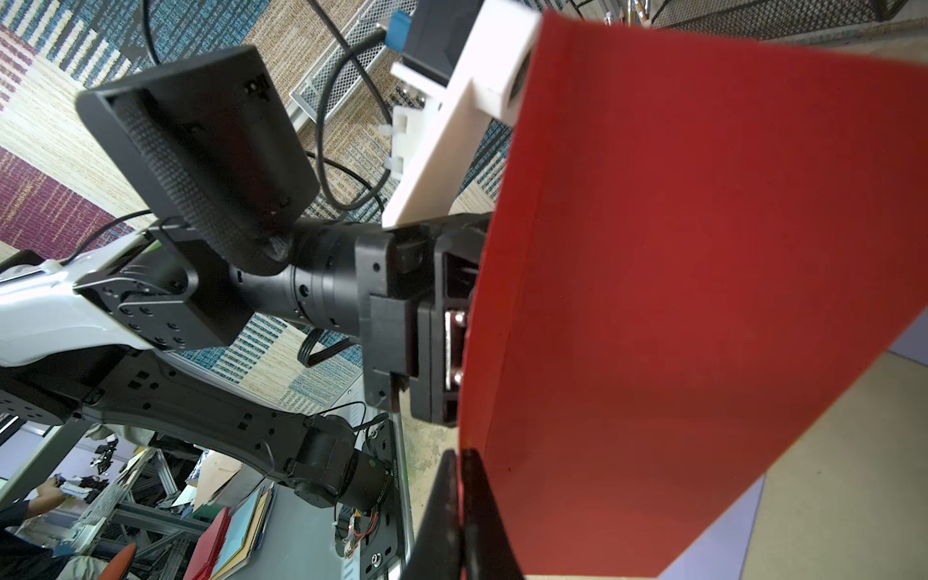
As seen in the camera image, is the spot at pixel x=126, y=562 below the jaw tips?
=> yes
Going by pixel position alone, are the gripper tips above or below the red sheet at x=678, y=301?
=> below
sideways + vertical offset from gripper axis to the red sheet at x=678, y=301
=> right 2.1 inches, up 1.9 inches
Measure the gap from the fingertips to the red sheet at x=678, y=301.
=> around 2.9 inches
